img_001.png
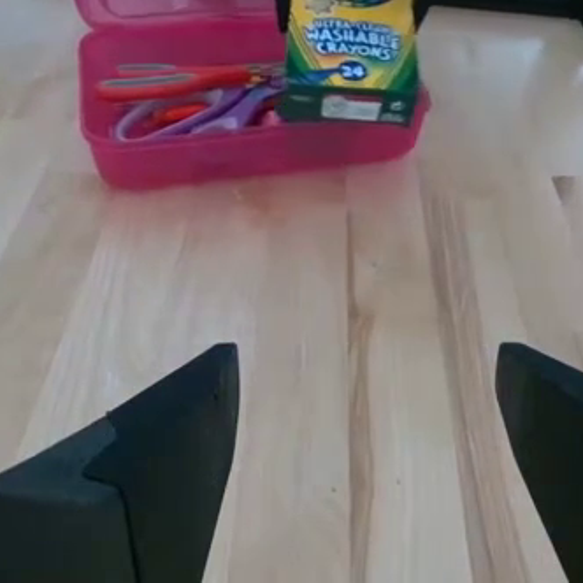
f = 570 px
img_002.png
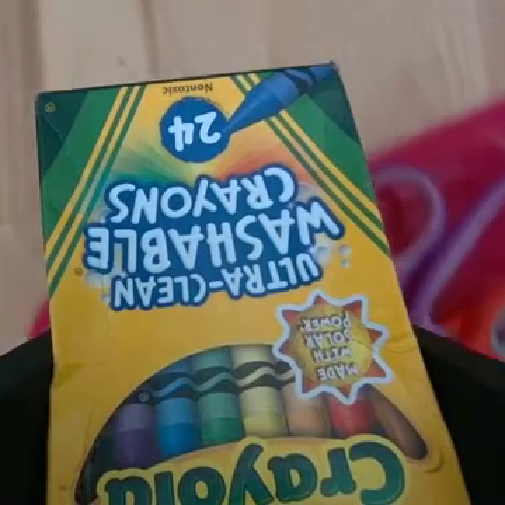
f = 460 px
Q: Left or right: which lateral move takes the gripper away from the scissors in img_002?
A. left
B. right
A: A.
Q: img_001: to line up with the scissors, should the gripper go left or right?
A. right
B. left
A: B.
